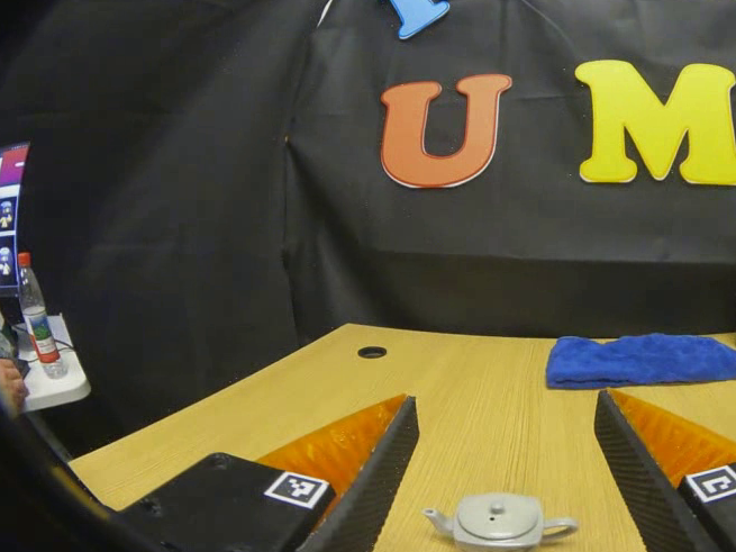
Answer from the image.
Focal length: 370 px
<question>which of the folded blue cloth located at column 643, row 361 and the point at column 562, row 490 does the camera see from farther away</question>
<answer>The folded blue cloth located at column 643, row 361.</answer>
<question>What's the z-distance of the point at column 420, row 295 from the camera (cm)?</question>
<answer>74.6 cm.</answer>
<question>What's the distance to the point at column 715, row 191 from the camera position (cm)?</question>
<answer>39.4 cm.</answer>
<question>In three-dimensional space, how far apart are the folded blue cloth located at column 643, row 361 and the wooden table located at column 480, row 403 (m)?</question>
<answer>0.256 m.</answer>
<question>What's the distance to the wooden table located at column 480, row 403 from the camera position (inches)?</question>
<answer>16.9 in.</answer>
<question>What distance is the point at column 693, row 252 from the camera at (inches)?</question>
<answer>16.9 in.</answer>
